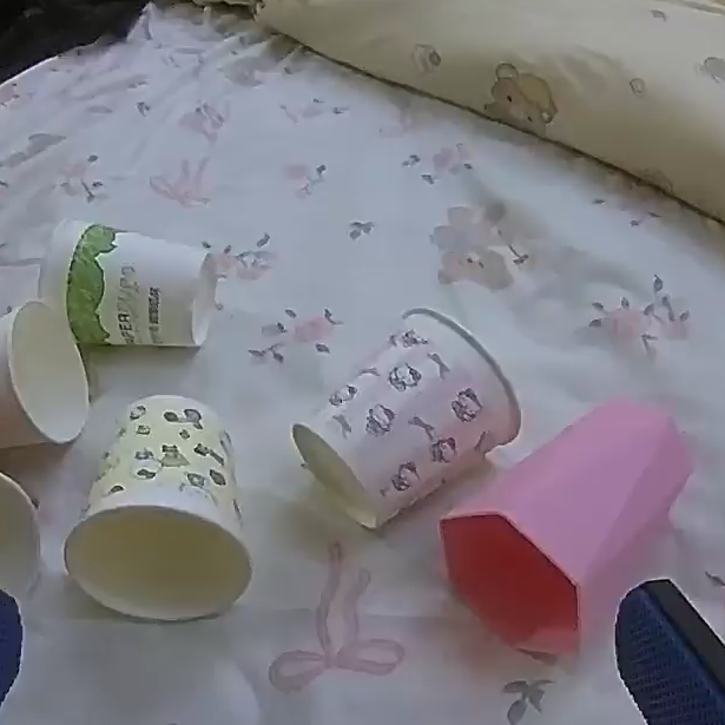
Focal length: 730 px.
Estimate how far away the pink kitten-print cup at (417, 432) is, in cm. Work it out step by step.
Actual size ≈ 5.5 cm
Opposite edges: (360, 369), (457, 475)
Size in the image = √((457 − 360)² + (475 − 369)²) = 144 px
Distance = focal length × actual size / size in the image = 730 × 5.5 / 144 = 27.9 cm
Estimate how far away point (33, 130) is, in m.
0.590
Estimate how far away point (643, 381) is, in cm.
32.0
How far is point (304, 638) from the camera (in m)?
0.265
